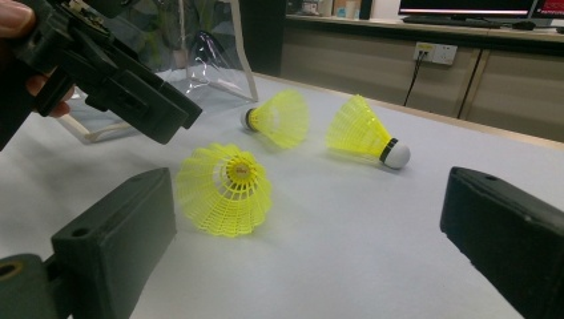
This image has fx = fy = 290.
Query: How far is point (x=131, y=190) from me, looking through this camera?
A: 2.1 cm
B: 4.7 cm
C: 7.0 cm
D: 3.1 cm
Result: C
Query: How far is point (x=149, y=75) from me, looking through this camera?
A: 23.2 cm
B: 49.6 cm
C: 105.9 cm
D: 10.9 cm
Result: A
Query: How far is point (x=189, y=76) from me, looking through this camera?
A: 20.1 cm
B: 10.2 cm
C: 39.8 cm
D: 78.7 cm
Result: C
